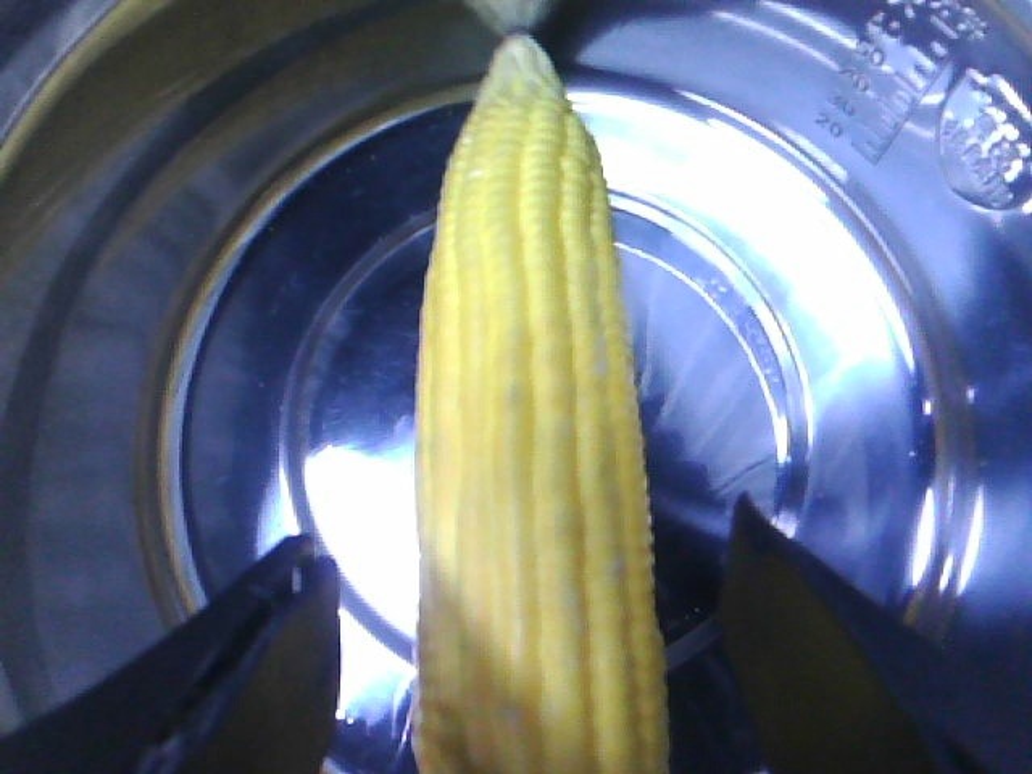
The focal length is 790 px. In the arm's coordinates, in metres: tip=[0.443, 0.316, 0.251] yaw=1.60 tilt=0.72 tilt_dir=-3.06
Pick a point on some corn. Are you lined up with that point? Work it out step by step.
Corn: pixel (540, 468)
Spot straight below the gripper: (531, 586)
Offset right in the picture ≈ 0.001 m
Offset up in the picture ≈ 0.016 m
Picture right, in the arm's axes = (cos(yaw), sin(yaw)) = (cos(1.60), sin(1.60)) = (-0.029, 1.000)
Picture up, in the arm's axes = (-sin(yaw), cos(yaw)) = (-1.000, -0.029)
Move = offset right × picture right + offset up × picture up = 0.001 × (-0.029, 1.000) + 0.016 × (-1.000, -0.029) = (-0.016, 0.001) m
Goal = tip + move = (0.443, 0.316) + (-0.016, 0.001) = (0.427, 0.317) m
Distance to move = √((-0.016)² + 0.001²) = 0.016 m
Lined up (within 0.02 m)? 0.016 < 0.02, so yes
